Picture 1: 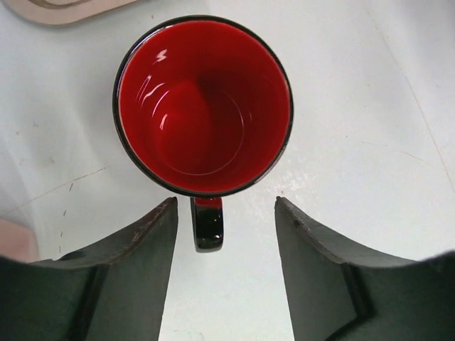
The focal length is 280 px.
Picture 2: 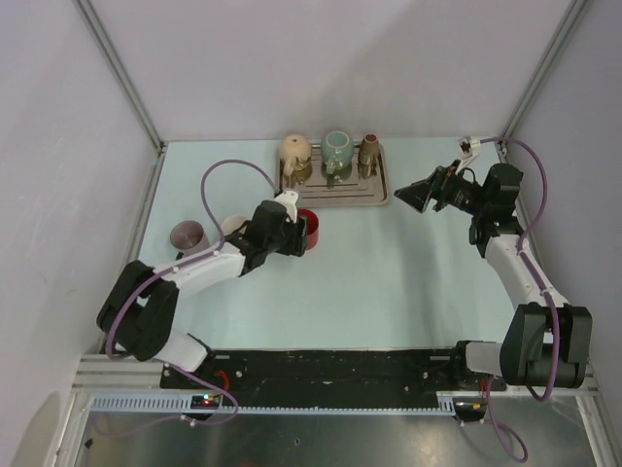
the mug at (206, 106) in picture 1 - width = 88 mm
